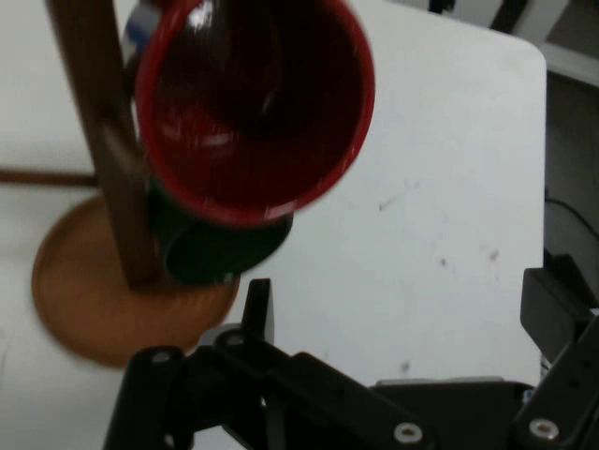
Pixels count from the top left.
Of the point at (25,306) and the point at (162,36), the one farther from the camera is the point at (25,306).
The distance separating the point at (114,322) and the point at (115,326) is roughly 0.1 in.
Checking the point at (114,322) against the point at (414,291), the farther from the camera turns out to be the point at (414,291).
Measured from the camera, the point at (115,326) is 15.5 in away.
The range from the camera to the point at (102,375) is 15.2 in.
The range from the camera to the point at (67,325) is 15.5 in.
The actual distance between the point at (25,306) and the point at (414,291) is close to 11.4 in.
